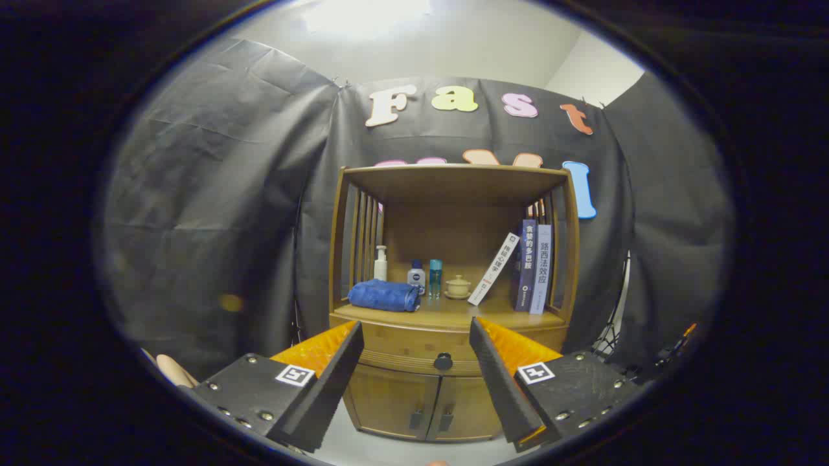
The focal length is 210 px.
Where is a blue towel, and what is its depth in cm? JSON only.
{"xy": [375, 293], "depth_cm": 50.5}
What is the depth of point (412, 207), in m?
0.825
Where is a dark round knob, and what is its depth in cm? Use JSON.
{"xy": [444, 358], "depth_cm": 35.0}
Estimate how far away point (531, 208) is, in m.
0.697
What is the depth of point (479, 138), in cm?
82.7
